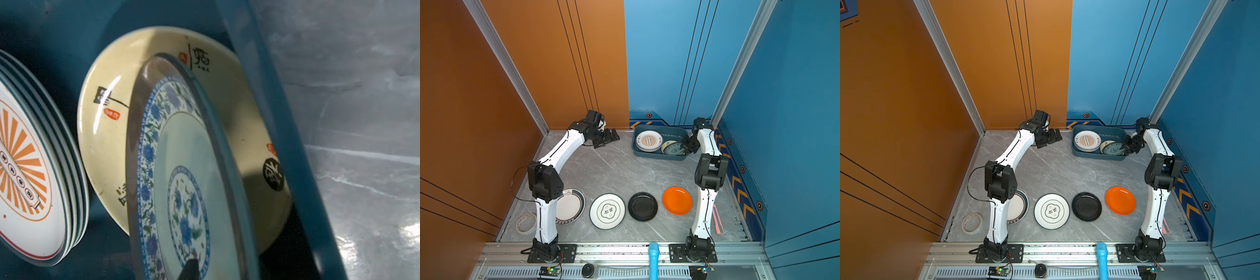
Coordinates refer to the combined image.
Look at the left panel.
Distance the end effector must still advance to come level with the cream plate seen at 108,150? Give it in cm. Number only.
9.0

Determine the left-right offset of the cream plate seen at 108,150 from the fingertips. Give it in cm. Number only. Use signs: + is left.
8.1

